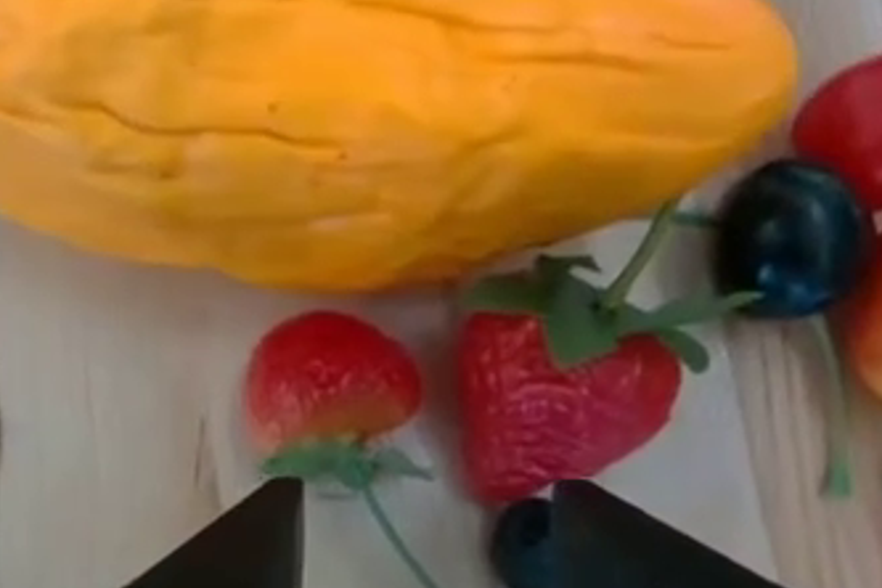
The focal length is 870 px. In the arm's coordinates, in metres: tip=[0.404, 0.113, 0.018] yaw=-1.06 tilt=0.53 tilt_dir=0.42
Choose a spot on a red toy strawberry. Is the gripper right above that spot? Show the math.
Red toy strawberry: pixel (573, 361)
Spot straight below the gripper: (401, 513)
Offset right in the picture ≈ 0.020 m
Offset up in the picture ≈ 0.020 m
Picture right, in the arm's axes = (cos(yaw), sin(yaw)) = (cos(-1.06), sin(-1.06)) = (0.489, -0.872)
Picture up, in the arm's axes = (-sin(yaw), cos(yaw)) = (0.872, 0.489)
Move = offset right * picture right + offset up * picture up = 0.020 * (0.489, -0.872) + 0.020 * (0.872, 0.489) = (0.027, -0.008) m
Goal = tip + move = (0.404, 0.113) + (0.027, -0.008) = (0.431, 0.105) m
Distance to move = sqrt(0.027^2 + (-0.008)^2) = 0.028 m
Lined up (within 0.02 m)? 0.028 >= 0.02, so no
